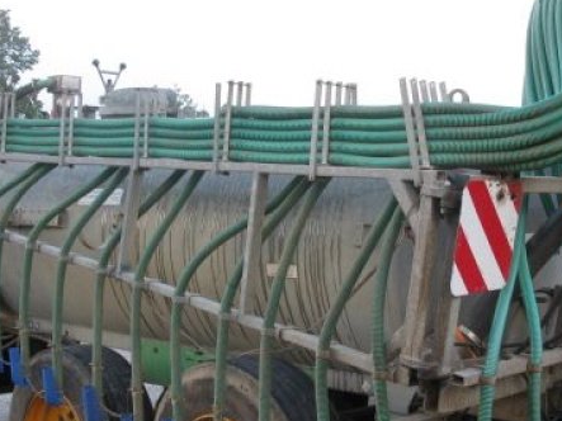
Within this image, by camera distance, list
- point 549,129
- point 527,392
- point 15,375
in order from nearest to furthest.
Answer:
point 549,129 < point 527,392 < point 15,375

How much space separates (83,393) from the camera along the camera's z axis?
5.31 metres

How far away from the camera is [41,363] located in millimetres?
5763

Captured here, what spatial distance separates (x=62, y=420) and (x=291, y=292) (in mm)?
1930

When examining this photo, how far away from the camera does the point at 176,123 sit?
15.9 feet

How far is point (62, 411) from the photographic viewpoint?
582cm

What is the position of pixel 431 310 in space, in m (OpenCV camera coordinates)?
(0.54, 0.35, 3.69)

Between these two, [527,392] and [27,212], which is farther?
[27,212]

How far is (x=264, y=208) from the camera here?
4.39 meters

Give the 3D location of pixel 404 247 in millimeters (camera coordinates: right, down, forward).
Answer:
(490, 149, 4129)

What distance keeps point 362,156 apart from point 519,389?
116 centimetres

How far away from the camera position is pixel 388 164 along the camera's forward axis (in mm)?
3815

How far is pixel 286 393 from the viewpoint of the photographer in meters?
4.35

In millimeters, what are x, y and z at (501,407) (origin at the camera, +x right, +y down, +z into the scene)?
(927, 829, 4332)

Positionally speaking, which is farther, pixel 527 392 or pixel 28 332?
pixel 28 332

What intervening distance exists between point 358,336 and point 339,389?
1.04ft

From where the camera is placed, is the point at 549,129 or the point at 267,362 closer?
the point at 549,129

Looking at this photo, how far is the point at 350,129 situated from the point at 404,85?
34 cm

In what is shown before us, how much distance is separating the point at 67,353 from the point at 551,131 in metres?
3.10

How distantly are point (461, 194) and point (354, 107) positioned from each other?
0.65 metres

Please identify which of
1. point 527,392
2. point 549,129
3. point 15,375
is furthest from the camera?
point 15,375

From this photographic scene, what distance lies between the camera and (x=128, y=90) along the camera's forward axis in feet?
22.0

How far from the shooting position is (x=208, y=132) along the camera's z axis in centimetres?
467
